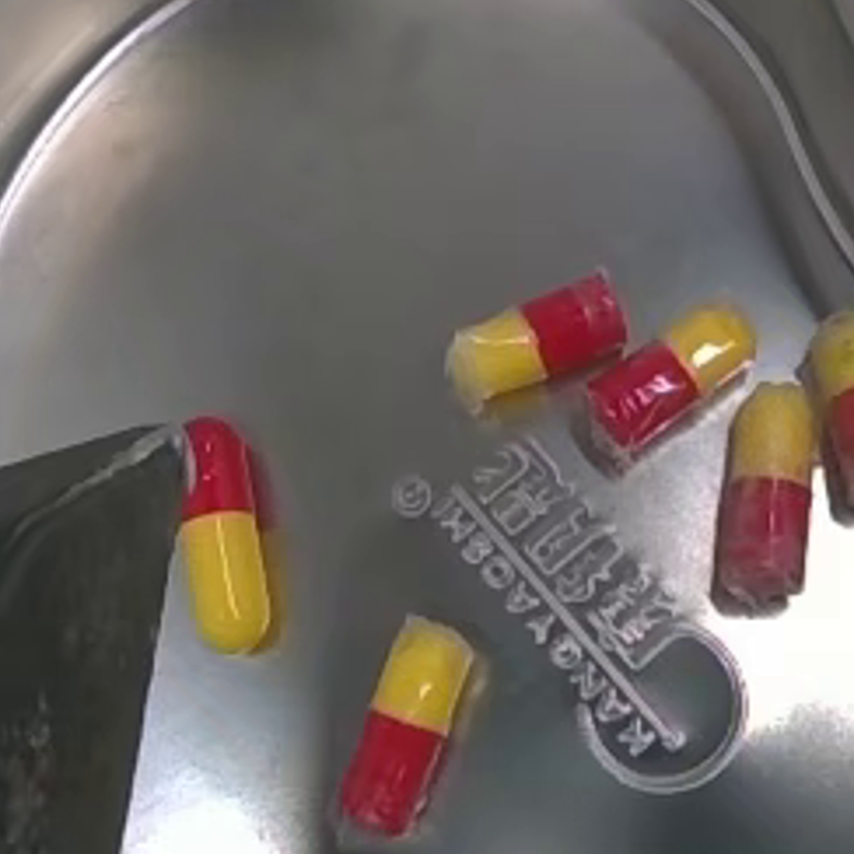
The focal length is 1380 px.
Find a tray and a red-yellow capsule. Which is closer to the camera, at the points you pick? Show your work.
Tray: pixel (393, 33), depth ~ 15.8 cm
Red-yellow capsule: pixel (432, 663), depth ~ 12.9 cm
Compare the depths: 12.9 < 15.8
Closer to the camera: red-yellow capsule
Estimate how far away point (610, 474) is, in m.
0.138
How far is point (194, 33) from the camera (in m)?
0.160
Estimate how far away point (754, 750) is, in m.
0.127
